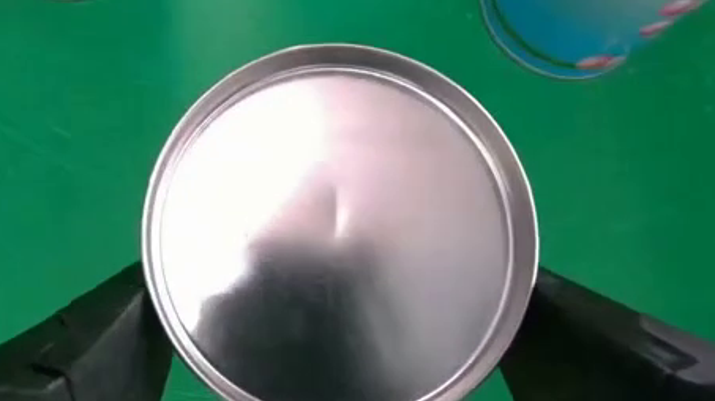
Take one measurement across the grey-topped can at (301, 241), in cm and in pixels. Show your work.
Physical span ~ 6.7 cm
Edge pixels: (142, 241), (537, 241)
Span in pixels = 537 - 142 = 395 px
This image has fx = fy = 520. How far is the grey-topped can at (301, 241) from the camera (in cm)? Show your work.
Depth = focal length * physical span / span in pixels = 520 * 6.7 / 395 = 8.8 cm
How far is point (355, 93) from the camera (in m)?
0.094
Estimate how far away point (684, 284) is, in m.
0.187
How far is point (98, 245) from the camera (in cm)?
18.5
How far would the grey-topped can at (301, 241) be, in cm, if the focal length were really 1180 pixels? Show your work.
Depth = focal length * physical span / span in pixels = 1180 * 6.7 / 395 = 20.0 cm
